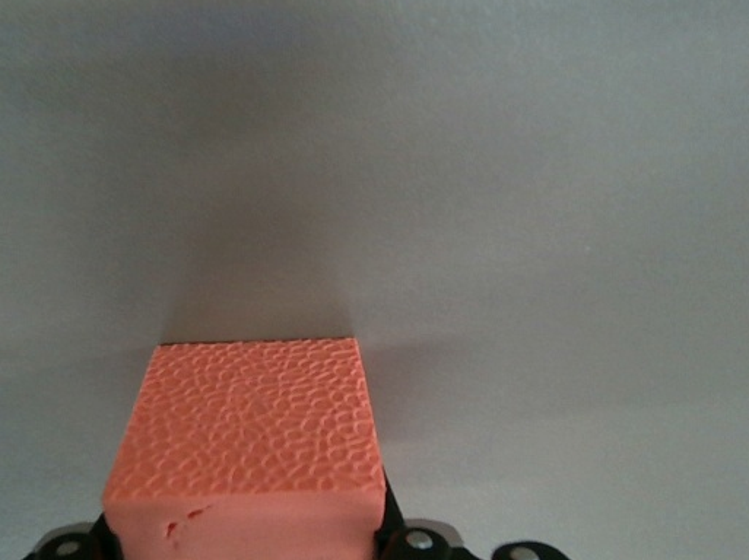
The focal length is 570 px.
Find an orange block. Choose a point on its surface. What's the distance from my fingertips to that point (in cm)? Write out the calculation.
Where the fingertips would meet: at (258, 487), depth ≈ 16.4 cm
Orange block: at (244, 495), depth ≈ 11.5 cm
Ahead = object depth − fingertip depth = 11.5 − 16.4 = -4.9 cm
Right of the fingertips ≈ 0.0 cm
Down from the fingertips ≈ -1.6 cm
Distance = √(ahead² + right² + down²) = √((-4.9)² + 0.0² + (-1.6)²) = 5.2 cm
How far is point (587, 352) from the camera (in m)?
0.172
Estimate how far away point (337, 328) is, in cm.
16.7
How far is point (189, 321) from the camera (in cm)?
16.5
